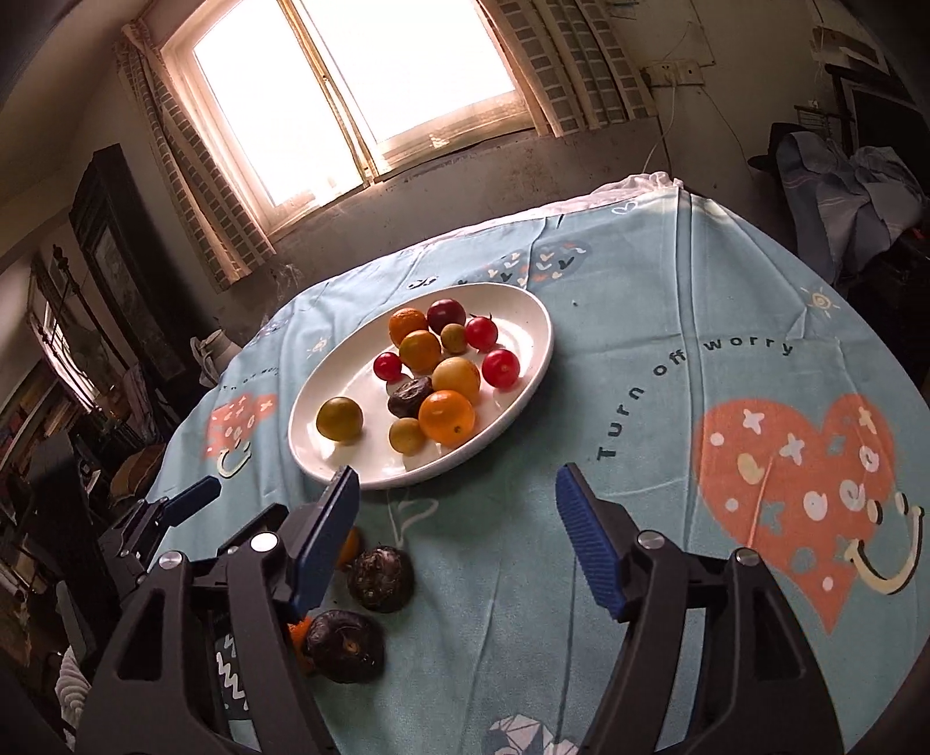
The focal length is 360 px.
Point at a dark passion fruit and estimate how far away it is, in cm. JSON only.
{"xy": [405, 402], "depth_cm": 27.8}
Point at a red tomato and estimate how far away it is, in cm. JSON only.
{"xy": [501, 365], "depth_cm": 26.2}
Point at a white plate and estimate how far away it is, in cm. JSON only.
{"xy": [524, 326], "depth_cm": 31.7}
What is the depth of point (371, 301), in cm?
55.6
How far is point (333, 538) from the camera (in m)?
0.090
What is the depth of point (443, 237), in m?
0.649
